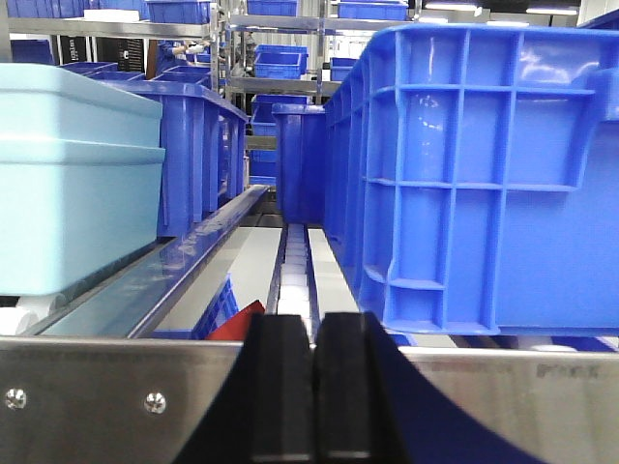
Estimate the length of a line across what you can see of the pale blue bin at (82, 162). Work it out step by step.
Physical size ≈ 14.2 cm
Edge pixels: (82, 76), (82, 278)
Size in the image = 278 - 76 = 202 px
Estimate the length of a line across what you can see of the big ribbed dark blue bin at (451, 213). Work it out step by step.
Physical size ≈ 16.9 cm
Edge pixels: (450, 333), (453, 24)
Size in the image = √((453 - 450)² + (333 - 24)²) = 309 px
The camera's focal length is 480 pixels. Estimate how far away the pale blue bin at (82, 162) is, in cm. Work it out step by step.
Depth = focal length × physical size / size in the image = 480 × 14.2 / 202 = 33.7 cm
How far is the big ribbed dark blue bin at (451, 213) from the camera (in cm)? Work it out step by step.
Depth = focal length × physical size / size in the image = 480 × 16.9 / 309 = 26.3 cm
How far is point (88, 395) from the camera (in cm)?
20.5
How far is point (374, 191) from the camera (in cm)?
29.1
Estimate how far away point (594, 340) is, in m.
0.296
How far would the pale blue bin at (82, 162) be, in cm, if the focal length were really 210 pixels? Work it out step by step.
Depth = focal length × physical size / size in the image = 210 × 14.2 / 202 = 14.8 cm
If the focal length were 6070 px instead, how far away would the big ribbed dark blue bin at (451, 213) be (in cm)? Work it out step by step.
Depth = focal length × physical size / size in the image = 6070 × 16.9 / 309 = 332.0 cm
